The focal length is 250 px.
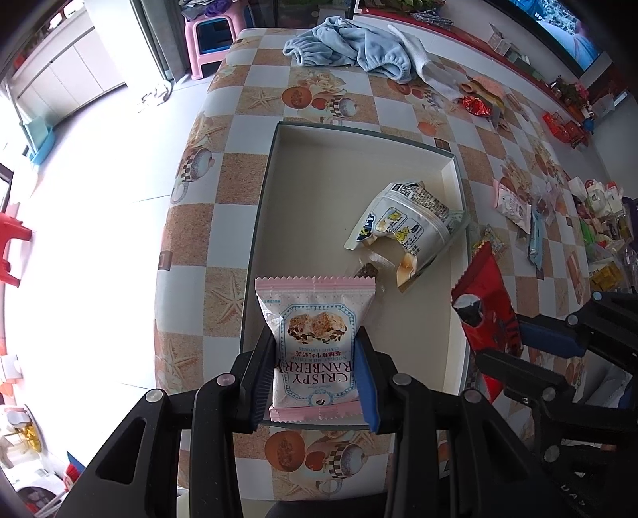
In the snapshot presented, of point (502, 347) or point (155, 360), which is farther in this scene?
point (155, 360)

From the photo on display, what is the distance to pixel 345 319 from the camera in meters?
0.110

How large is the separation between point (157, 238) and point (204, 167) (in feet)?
2.390

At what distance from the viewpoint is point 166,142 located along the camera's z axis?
2.844 feet

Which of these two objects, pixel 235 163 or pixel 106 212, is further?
pixel 106 212

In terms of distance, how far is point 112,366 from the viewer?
2.243 ft

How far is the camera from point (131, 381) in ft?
2.239

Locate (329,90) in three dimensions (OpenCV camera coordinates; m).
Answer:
(0.023, -0.258, 0.278)

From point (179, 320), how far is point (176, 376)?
57 mm

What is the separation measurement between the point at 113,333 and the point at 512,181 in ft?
4.120

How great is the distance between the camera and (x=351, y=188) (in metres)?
0.245

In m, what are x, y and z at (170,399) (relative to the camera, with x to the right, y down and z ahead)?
(-0.051, 0.045, 0.067)

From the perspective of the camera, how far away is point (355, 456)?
0.648ft

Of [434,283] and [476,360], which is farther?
[434,283]

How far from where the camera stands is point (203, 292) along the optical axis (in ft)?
0.701

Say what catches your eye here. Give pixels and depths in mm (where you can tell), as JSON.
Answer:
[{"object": "pink cranberry nougat packet", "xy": [315, 319], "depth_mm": 111}, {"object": "shallow cream box", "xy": [259, 222], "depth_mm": 205}, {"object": "pink stool", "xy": [209, 37]}, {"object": "blue cloth", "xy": [351, 50]}, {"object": "red packet", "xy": [485, 302], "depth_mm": 92}]

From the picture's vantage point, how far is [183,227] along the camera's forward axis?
0.222 meters

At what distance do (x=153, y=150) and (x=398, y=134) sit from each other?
110.3cm
